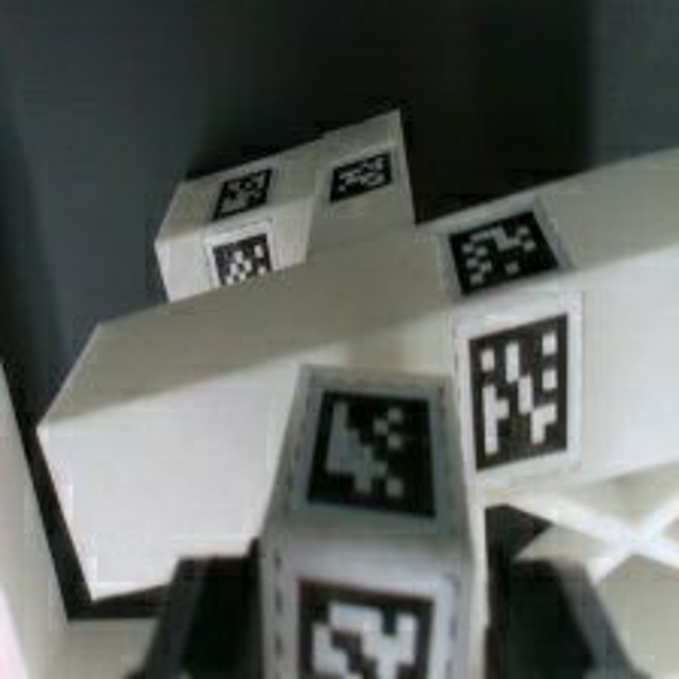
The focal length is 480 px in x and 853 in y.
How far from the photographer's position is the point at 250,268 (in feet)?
0.578

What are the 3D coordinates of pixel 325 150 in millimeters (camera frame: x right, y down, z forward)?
(-7, -40, 184)

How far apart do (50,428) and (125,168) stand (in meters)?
0.105

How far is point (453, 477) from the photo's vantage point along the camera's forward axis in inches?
2.80

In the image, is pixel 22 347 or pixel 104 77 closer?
pixel 104 77

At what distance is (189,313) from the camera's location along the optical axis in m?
0.129

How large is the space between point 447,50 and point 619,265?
10.2cm

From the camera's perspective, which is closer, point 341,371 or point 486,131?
point 341,371

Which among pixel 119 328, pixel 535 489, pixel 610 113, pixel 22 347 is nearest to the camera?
pixel 535 489

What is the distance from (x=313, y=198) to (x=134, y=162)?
0.084 meters

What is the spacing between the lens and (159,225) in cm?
20.7

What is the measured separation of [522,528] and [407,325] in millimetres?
157

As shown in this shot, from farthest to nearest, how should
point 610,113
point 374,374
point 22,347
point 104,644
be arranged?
1. point 104,644
2. point 22,347
3. point 610,113
4. point 374,374

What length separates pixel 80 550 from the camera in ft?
0.396

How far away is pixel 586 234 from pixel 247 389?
78 millimetres

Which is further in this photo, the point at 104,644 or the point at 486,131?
the point at 104,644

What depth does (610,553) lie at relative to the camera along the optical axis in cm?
12.6

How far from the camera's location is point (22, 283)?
21.7 centimetres

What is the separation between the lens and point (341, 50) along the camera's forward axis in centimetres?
18.4

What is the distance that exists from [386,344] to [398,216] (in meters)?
0.040

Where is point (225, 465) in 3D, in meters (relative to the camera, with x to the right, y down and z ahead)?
(-0.028, 0.017, 0.113)

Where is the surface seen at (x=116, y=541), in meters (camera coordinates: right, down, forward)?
(-0.057, 0.029, 0.120)

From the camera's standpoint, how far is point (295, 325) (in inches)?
4.44
